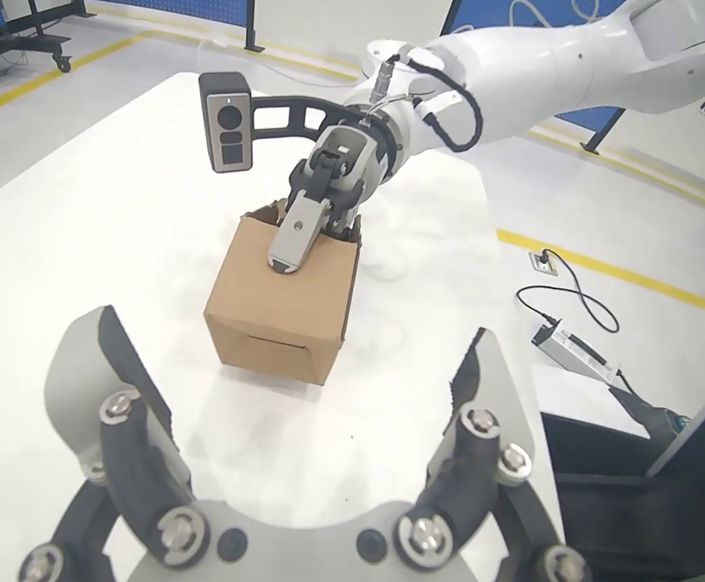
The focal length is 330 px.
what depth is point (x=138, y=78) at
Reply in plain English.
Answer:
Point (x=138, y=78) sits 190 centimetres from the camera.
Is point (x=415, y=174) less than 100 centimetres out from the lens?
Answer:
Yes
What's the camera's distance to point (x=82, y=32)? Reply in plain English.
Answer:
Seen from the camera, point (x=82, y=32) lies at a depth of 223 centimetres.
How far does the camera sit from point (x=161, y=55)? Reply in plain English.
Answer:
The camera's distance to point (x=161, y=55) comes out to 222 centimetres.
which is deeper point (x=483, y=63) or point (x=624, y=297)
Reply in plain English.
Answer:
Measured from the camera, the farther of point (x=483, y=63) and point (x=624, y=297) is point (x=624, y=297).
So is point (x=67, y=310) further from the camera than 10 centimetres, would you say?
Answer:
Yes
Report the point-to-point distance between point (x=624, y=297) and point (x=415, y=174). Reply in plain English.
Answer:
The segment joining point (x=624, y=297) and point (x=415, y=174) has a length of 163 centimetres.
